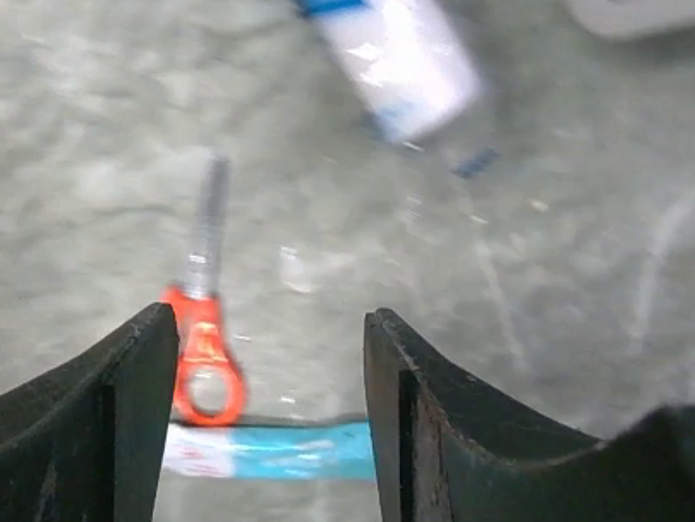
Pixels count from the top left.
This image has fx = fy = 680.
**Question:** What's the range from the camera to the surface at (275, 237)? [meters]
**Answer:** 0.210

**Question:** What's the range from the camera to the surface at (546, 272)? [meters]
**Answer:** 0.208

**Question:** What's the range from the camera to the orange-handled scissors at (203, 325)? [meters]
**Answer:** 0.218

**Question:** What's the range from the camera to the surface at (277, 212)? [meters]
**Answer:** 0.207

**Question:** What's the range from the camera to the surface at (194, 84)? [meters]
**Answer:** 0.198

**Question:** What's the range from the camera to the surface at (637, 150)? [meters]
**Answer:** 0.197

